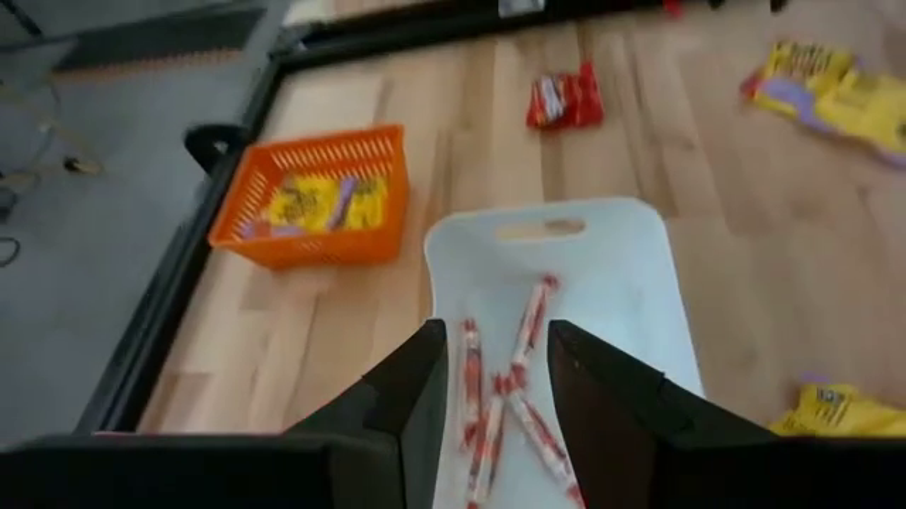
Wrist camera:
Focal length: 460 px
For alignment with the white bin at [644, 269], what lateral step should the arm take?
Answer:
10.6 cm right or so.
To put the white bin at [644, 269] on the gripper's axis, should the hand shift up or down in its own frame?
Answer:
Go down.
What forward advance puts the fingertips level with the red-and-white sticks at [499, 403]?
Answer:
About 14.6 cm, forward only.
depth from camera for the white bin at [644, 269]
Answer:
That's 28.3 cm.
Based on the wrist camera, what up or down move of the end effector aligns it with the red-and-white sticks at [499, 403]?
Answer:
Move 13.1 cm down.
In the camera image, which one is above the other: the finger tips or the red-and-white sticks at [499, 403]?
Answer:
The finger tips appear above the red-and-white sticks at [499, 403] in the camera image.
